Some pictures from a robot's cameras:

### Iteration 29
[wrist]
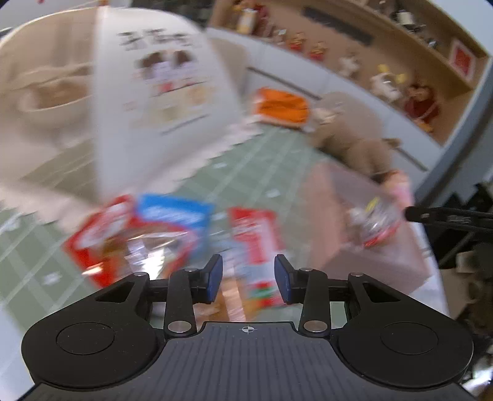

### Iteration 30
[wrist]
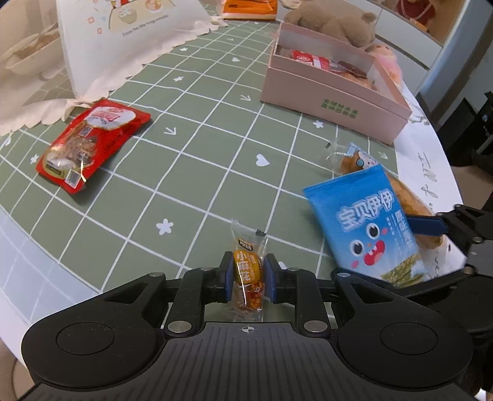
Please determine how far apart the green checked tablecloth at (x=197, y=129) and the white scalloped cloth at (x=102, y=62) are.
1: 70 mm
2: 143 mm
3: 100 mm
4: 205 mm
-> 4
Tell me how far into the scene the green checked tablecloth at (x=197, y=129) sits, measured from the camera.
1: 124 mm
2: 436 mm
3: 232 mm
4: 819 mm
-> 3
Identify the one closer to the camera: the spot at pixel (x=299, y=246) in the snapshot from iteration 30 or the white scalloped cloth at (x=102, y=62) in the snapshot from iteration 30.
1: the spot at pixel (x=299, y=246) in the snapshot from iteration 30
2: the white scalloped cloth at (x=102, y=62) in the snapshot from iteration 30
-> 1
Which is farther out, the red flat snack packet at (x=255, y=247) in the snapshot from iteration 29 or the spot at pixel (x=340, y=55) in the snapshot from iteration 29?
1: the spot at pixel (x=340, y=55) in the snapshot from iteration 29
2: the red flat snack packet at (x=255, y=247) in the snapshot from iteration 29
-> 1
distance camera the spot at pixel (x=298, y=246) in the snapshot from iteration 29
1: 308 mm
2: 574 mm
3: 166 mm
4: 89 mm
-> 1
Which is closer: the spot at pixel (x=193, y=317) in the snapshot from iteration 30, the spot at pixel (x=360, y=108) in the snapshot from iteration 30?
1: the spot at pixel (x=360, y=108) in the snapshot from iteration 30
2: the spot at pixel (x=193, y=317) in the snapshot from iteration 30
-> 2
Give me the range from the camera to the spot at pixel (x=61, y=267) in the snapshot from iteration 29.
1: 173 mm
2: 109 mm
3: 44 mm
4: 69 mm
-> 1
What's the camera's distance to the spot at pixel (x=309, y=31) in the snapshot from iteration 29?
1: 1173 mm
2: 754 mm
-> 1
